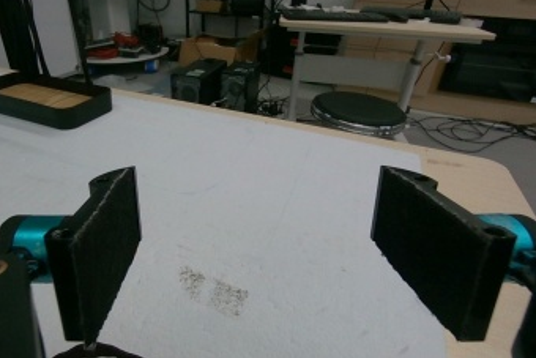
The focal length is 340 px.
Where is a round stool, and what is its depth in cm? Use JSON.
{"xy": [361, 114], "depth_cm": 113.6}
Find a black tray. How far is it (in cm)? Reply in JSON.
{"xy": [68, 117], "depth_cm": 43.9}
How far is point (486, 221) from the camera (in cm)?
7.4
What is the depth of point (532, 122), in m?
2.149
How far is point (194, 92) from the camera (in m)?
1.717
